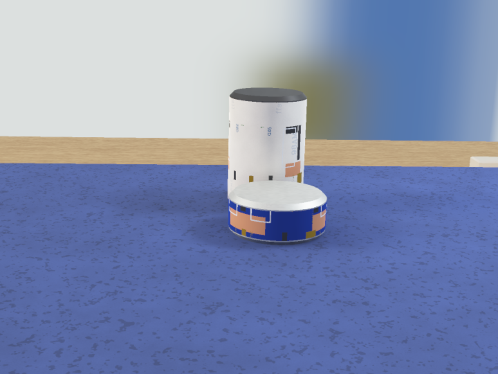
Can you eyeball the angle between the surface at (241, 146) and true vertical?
approximately 0 degrees

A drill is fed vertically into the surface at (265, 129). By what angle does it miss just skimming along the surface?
approximately 0 degrees

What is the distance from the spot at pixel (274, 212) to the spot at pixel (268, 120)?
approximately 0.109 m

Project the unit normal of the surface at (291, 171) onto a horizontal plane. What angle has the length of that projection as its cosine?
approximately 0 degrees

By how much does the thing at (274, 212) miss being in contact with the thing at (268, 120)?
approximately 0.007 m

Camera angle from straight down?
approximately 75 degrees

